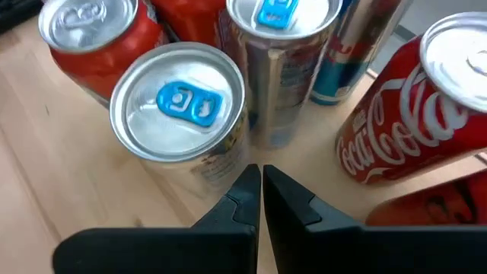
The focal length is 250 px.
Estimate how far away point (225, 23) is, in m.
0.161
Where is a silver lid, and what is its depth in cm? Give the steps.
Location: (81, 23)
Opposite edges: (39, 26), (128, 26)
Size in pixels = 128 - 39 = 89 px
Physical size ≈ 4.9 cm
Depth = focal length · physical size / size in pixels = 250 · 4.9 / 89 = 13.8 cm
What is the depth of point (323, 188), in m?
0.209
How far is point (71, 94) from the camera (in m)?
0.317
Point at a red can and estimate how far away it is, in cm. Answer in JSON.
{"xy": [99, 33], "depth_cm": 12.7}
